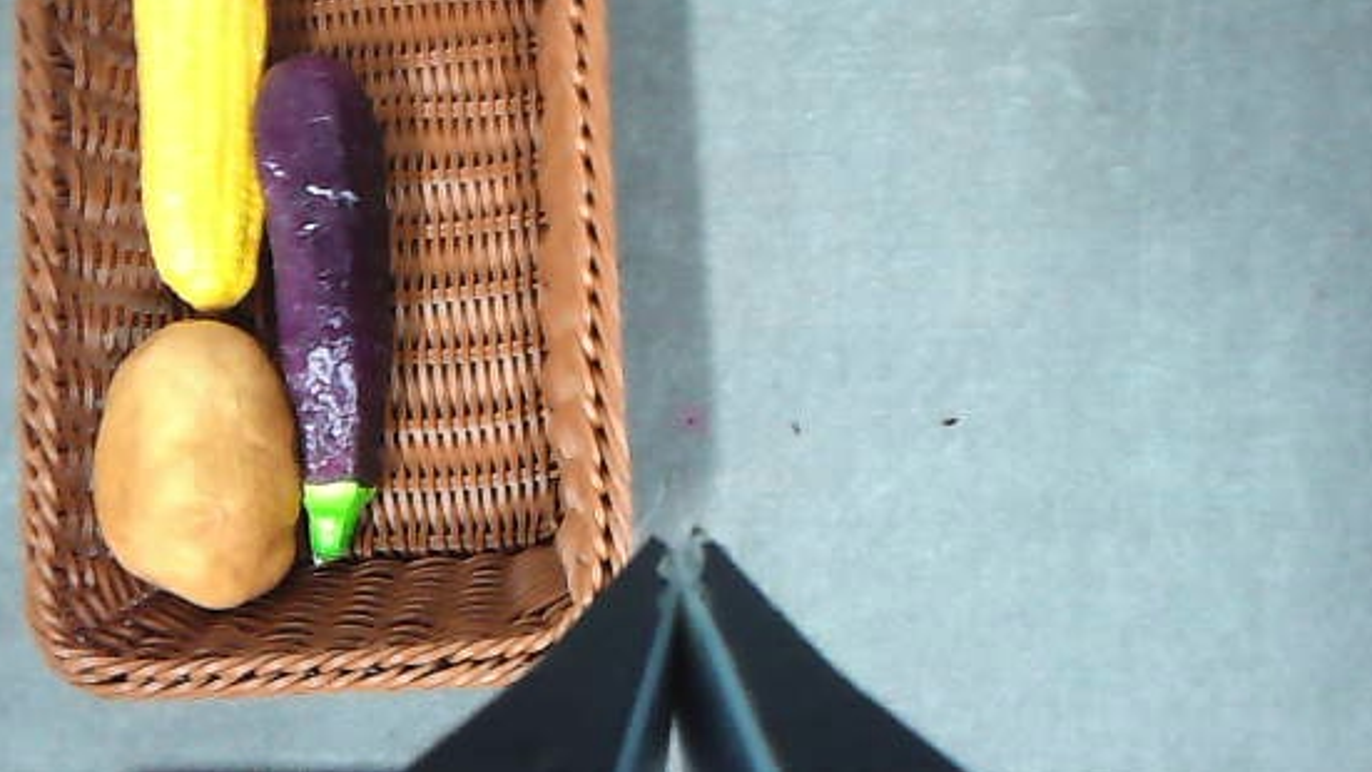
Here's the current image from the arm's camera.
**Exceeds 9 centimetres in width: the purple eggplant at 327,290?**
no

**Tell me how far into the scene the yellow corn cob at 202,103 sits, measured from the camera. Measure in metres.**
The yellow corn cob at 202,103 sits about 0.374 metres away.

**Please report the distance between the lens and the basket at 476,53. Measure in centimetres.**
41.0 centimetres, roughly.

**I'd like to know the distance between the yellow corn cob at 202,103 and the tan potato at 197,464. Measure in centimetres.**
About 12.1 centimetres apart.

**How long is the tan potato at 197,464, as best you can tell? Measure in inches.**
Best guess, 3.5 inches.

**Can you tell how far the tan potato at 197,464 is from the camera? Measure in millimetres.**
I'd say 343 millimetres.

